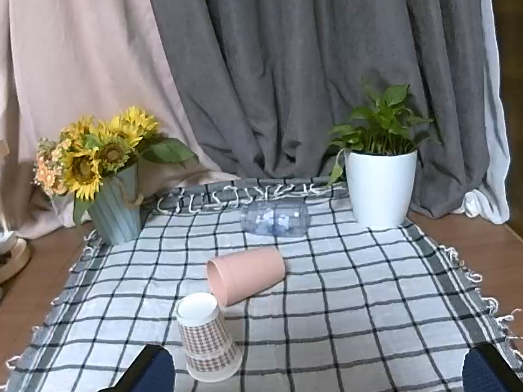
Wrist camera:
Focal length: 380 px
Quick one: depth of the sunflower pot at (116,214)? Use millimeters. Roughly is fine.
710
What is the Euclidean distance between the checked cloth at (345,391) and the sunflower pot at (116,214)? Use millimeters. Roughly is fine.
579
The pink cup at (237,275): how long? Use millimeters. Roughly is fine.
123
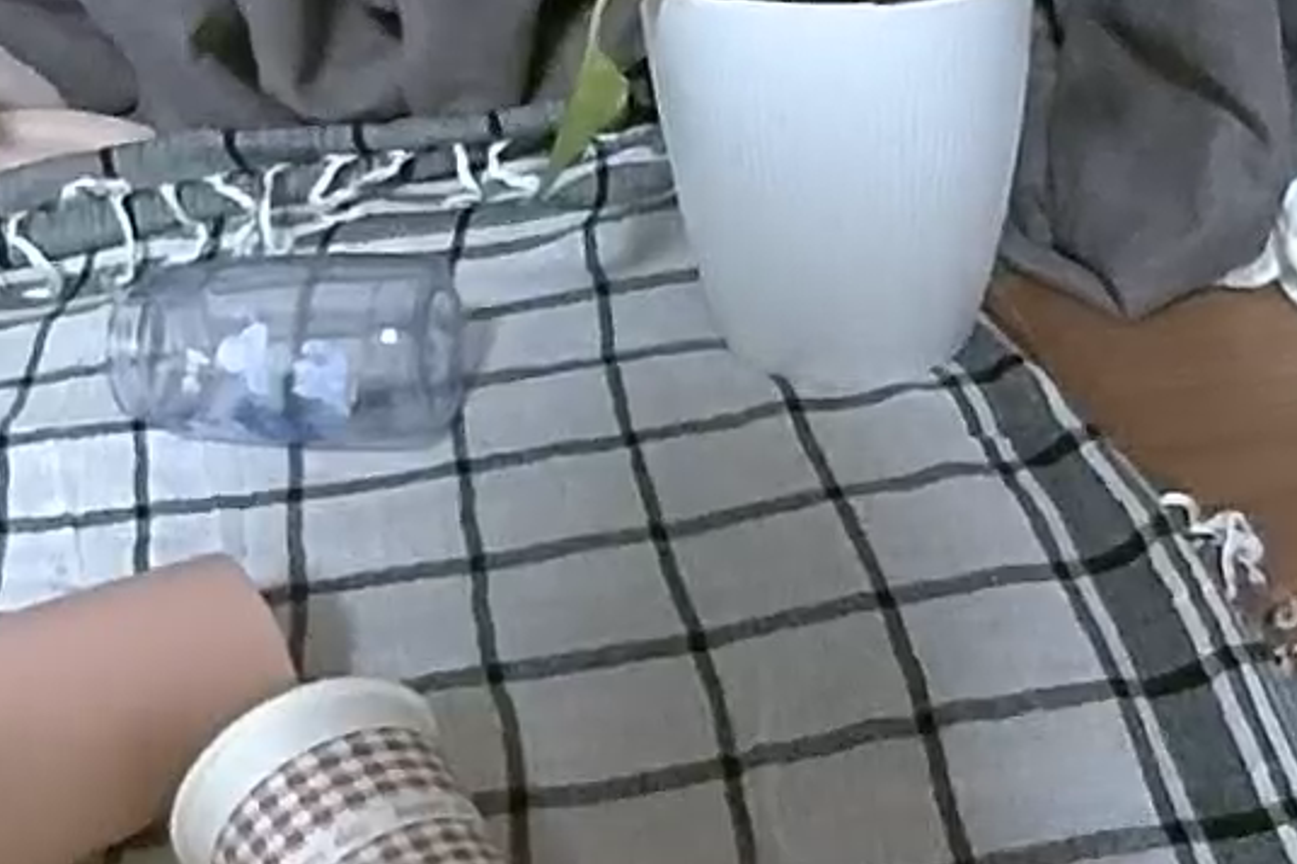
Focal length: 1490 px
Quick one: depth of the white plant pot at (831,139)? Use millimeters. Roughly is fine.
467
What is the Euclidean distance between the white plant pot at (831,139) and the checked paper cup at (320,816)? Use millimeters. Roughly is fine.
279
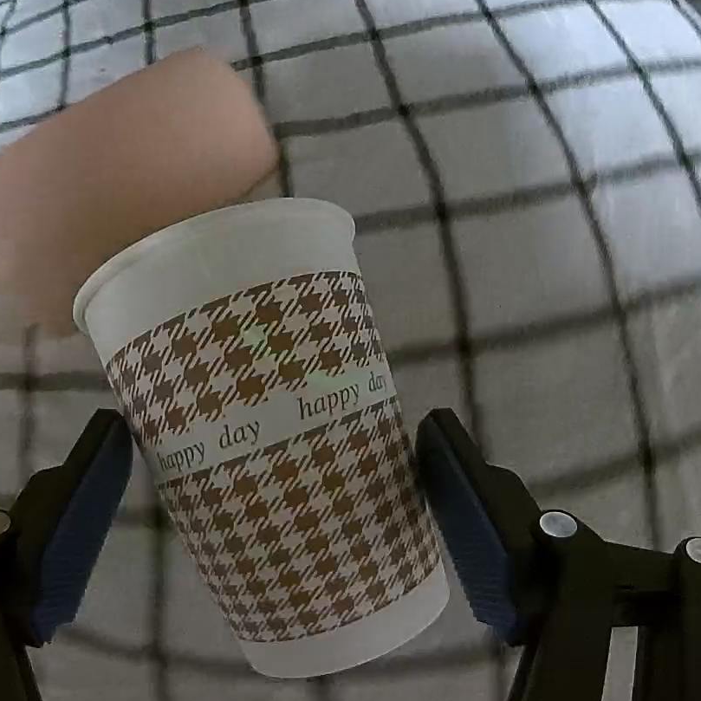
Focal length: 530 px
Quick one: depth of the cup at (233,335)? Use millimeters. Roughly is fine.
93
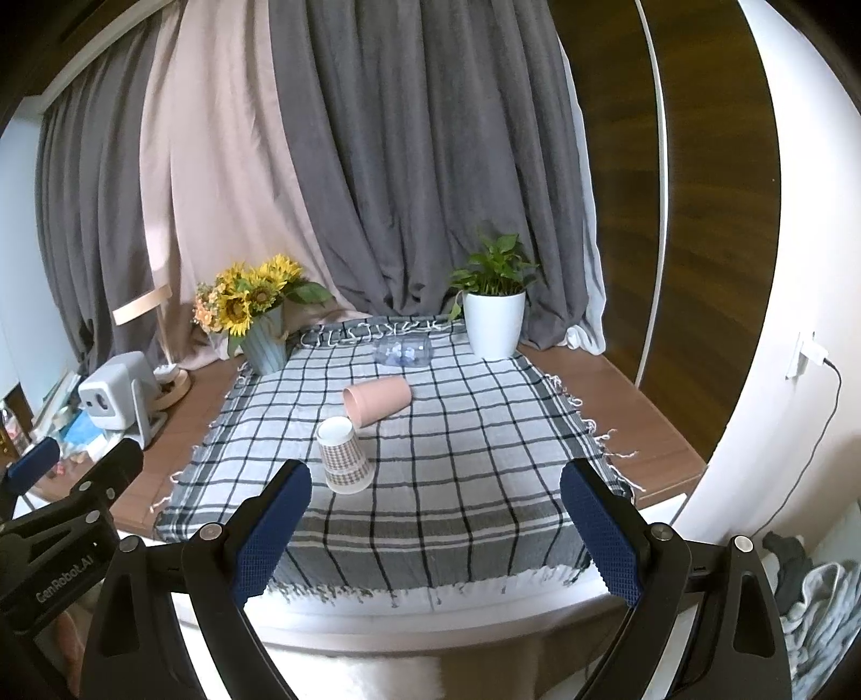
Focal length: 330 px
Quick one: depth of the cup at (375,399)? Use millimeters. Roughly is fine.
543
